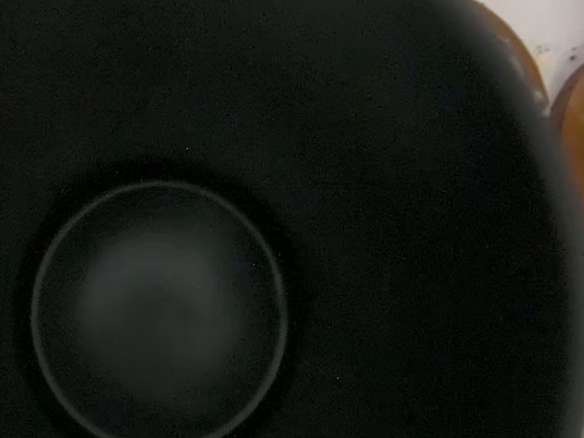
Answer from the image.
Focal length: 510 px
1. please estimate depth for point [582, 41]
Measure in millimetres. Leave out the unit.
267
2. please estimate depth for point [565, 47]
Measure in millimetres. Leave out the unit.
265
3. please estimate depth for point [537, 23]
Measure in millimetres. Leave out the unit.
264
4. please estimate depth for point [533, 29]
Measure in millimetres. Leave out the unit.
263
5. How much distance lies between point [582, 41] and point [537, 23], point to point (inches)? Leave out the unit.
0.8
